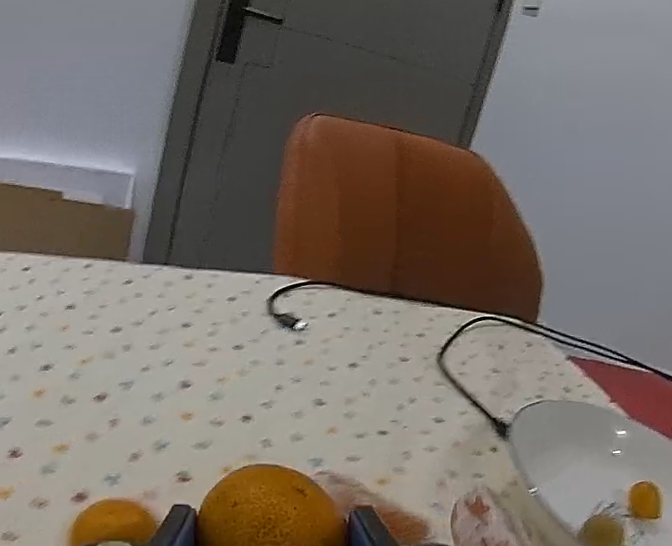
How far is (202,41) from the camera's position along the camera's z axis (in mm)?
1520

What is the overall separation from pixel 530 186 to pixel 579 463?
1.246 m

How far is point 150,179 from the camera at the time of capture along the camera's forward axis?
1.619 metres

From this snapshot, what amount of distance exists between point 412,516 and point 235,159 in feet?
4.816

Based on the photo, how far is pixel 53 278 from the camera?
455 mm

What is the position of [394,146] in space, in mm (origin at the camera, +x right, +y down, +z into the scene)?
(77, -164, 796)

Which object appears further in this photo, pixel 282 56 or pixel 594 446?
pixel 282 56

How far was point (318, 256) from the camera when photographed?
634 mm

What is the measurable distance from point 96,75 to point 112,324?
4.230 feet

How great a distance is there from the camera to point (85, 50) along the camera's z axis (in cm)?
144.9

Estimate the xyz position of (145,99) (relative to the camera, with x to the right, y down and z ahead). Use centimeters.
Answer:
(-48.6, -47.1, 154.6)

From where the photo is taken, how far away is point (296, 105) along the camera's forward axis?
1.653 metres

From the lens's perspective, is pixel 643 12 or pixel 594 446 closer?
pixel 594 446

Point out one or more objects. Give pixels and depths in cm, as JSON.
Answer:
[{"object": "orange chair", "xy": [400, 225], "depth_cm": 79.7}]

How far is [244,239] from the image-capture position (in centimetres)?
174.5

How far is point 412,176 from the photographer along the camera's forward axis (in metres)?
0.801

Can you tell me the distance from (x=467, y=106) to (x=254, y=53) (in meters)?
0.640

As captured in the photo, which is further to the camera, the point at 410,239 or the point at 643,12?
the point at 643,12
